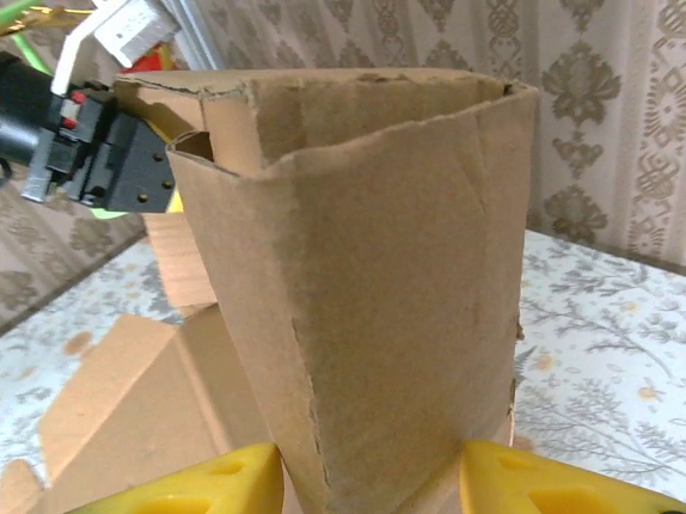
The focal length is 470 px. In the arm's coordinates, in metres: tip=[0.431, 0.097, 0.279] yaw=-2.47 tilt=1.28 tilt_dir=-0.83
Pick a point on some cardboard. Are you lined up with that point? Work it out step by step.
Cardboard: at (355, 197)
Going straight down, the gripper lands at: (371, 464)
Error right in the image ≈ 0.012 m, after correcting for the viewing angle (in raw pixels, the point is left of the landing spot)
Error up in the image ≈ 0.003 m
Image right, in the arm's axes = (cos(yaw), sin(yaw)) = (cos(-2.47), sin(-2.47)) = (-0.783, -0.622)
Image up, in the arm's axes = (-sin(yaw), cos(yaw)) = (0.622, -0.783)
Move = error right · image right + error up · image up = 0.012 · (-0.783, -0.622) + 0.003 · (0.622, -0.783) = (-0.008, -0.010) m
Target = tip + move = (0.431, 0.097) + (-0.008, -0.010) = (0.423, 0.087) m
Distance to move = √((-0.008)² + (-0.010)²) = 0.013 m
Lined up (within 0.02 m)? 0.013 < 0.02, so yes
